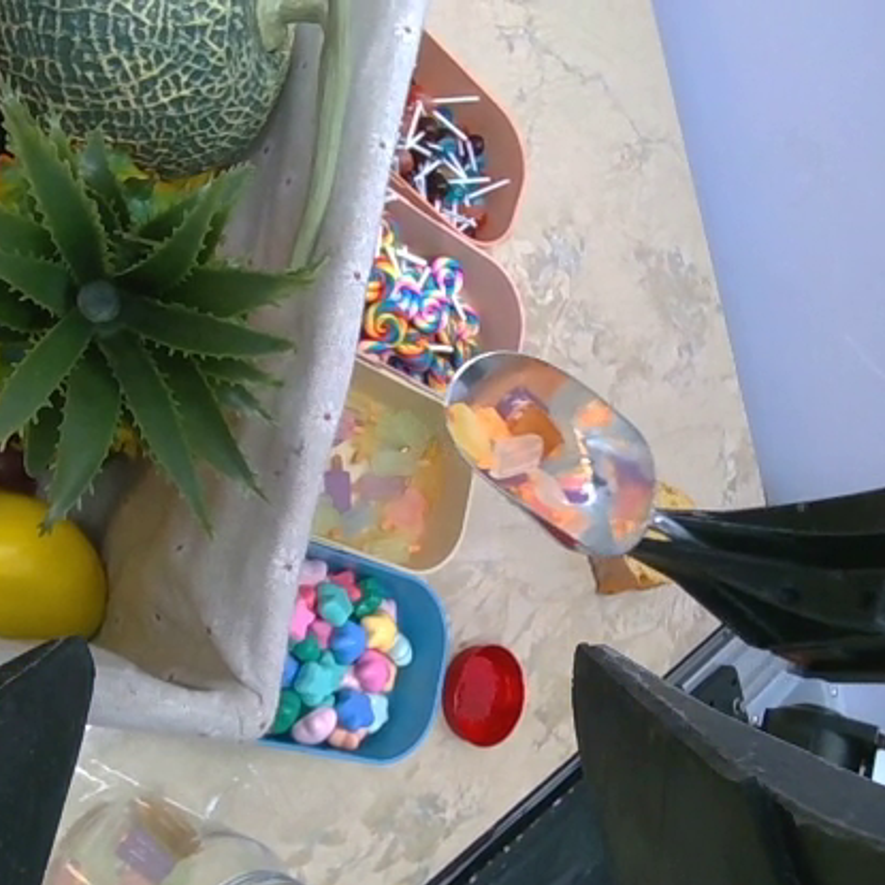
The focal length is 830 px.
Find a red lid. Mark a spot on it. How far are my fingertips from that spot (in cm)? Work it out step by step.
Where the fingertips would meet: at (328, 656), depth: about 14.8 cm
Red lid: at (485, 692), depth: about 54.2 cm
Forward = object depth - fingertip depth = 54.2 - 14.8 = 39.4 cm
Right of the fingertips: about 8.0 cm
Down from the fingertips: about 8.9 cm
Distance = sqrt(forward^2 + right^2 + down^2) = sqrt(39.4^2 + 8.0^2 + 8.9^2) = 41.2 cm
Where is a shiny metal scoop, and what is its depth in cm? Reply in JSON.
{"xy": [534, 427], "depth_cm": 31.7}
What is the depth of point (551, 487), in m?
0.32
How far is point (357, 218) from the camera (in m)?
0.26
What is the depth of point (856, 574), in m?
0.31
